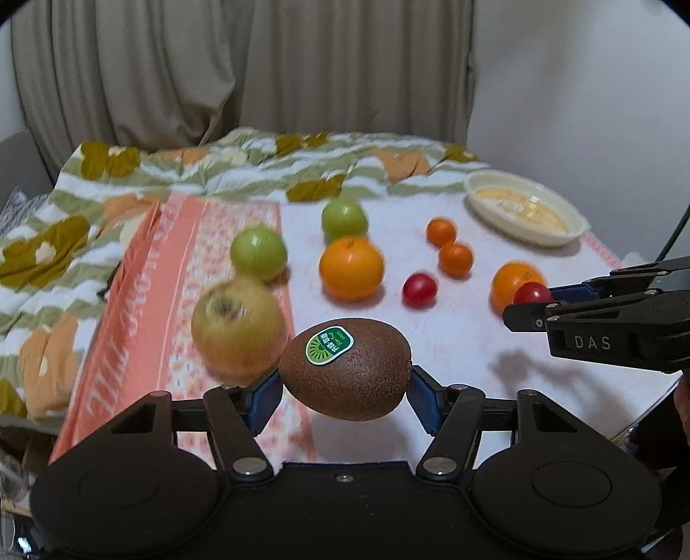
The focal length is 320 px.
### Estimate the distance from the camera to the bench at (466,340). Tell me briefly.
Approximately 0.259 m.

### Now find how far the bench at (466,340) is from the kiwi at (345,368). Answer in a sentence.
They're about 0.169 m apart.

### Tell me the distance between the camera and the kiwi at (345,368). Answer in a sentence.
The depth is 0.126 m.

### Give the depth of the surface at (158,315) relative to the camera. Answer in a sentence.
I'd estimate 0.269 m.

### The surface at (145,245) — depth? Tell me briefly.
Roughly 0.328 m.

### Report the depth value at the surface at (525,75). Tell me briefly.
Maybe 0.865 m.

